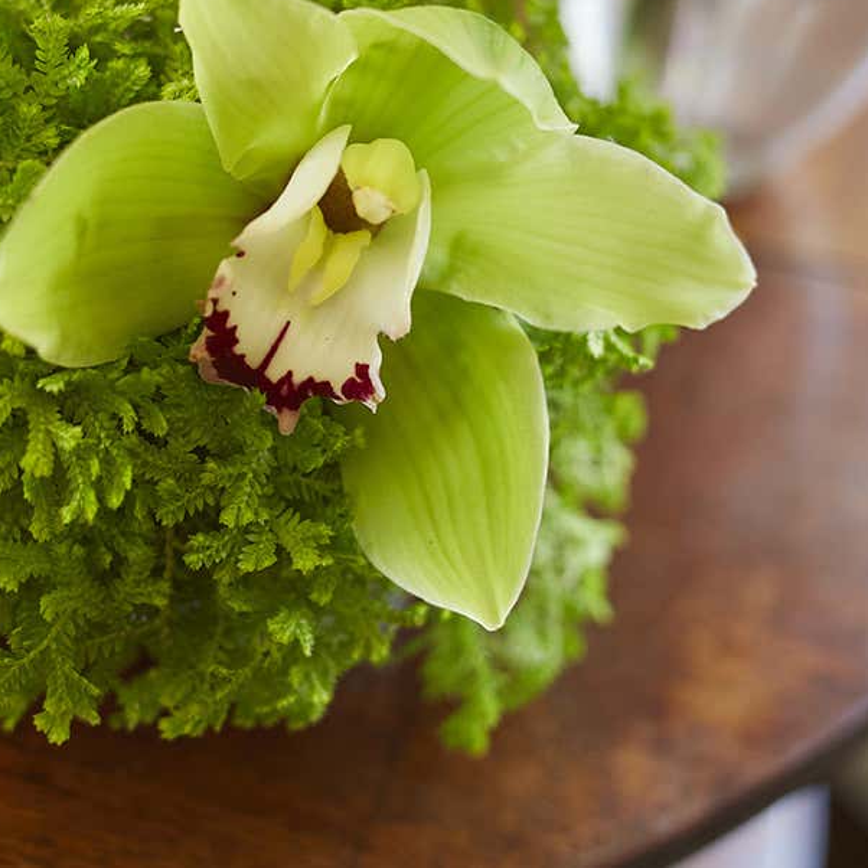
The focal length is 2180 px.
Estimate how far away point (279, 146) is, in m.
0.30
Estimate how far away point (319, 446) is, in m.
0.30
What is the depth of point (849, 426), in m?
0.45
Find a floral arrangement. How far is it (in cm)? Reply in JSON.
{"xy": [157, 290], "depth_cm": 29.8}
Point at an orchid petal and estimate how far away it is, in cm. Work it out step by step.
Pixel: (454, 462)
Endpoints: (450, 609), (462, 303)
Size in the image = sqrt((462 - 450)^2 + (609 - 303)^2) = 306 px
Real size ≈ 4.2 cm
Distance from the camera = focal length * real size / size in the image = 2180 * 4.2 / 306 = 29.9 cm
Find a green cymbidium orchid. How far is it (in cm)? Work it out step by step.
Pixel: (366, 251)
Endpoints: (85, 131), (707, 322)
Size in the image = sqrt((707 - 85)^2 + (322 - 131)^2) = 651 px
Real size ≈ 8.7 cm
Distance from the camera = focal length * real size / size in the image = 2180 * 8.7 / 651 = 29.1 cm
